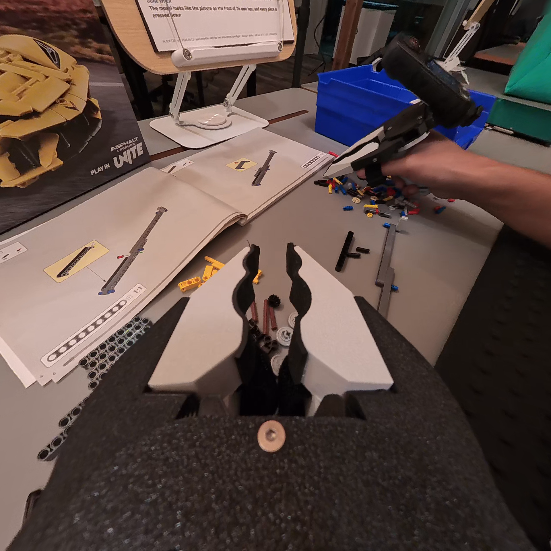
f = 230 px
Relative to the camera, the spot at pixel (403,400) sits at a depth of 6cm.
Relative to the camera, the spot at pixel (393,160) sits at a depth of 32cm.
Relative to the camera, the spot at pixel (401,308) sits at a depth of 25cm.
Relative to the camera, the spot at pixel (236,269) sits at a depth of 11cm.
Relative to the camera, the spot at pixel (0,9) sits at a depth of 21cm.
